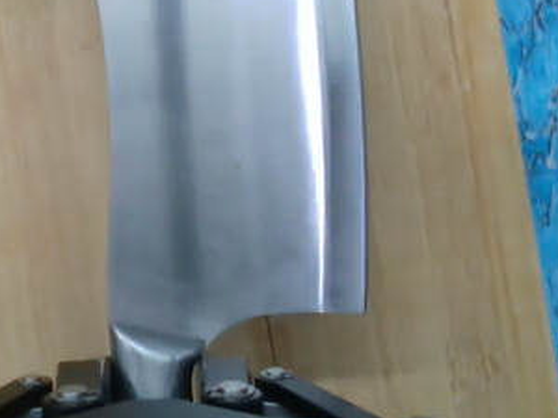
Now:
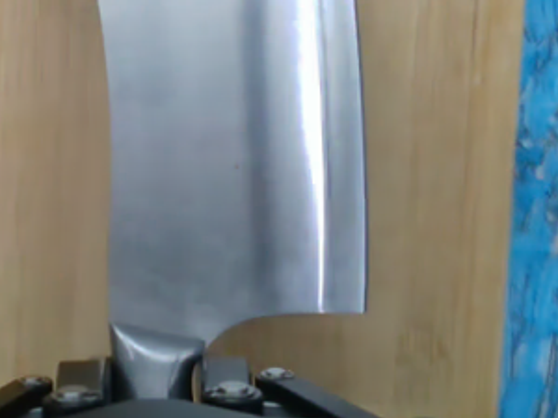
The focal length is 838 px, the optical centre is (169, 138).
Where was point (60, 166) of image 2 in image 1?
[66, 261]
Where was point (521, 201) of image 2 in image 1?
[539, 195]
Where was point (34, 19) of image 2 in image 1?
[8, 119]
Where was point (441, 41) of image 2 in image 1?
[422, 53]
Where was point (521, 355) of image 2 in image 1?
out of view
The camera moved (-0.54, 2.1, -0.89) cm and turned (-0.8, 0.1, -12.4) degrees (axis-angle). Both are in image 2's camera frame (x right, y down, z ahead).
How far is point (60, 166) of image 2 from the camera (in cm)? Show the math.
Same point in image 1: (66, 261)
Lens distortion: small
With the camera's turn undone = (66, 261) rotated by (0.8, -0.1, 12.4) degrees = (42, 224)
Disparity in y = 224 − 166 = 58 px
Pixels from centre = 224 − 138 = 86 px
Depth = (focal length × move down − pixels from centre × move ahead) ÷ disparity = (838 × 2.1 − 86 × (-0.89)) ÷ 58 = (1759.8 − (-76.54)) ÷ 58 = 1836.34 ÷ 58 = 31.7 cm
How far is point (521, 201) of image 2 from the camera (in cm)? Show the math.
Same point in image 1: (539, 195)
Lens distortion: small
With the camera's turn undone = (539, 195) rotated by (0.8, -0.1, 12.4) degrees = (517, 261)
Disparity in y = 261 − 201 = 60 px
Pixels from centre = 261 − 138 = 123 px
Depth = (focal length × move down − pixels from centre × move ahead) ÷ disparity = (838 × 2.1 − 123 × (-0.89)) ÷ 60 = (1759.8 − (-109.47)) ÷ 60 = 1869.27 ÷ 60 = 31.2 cm
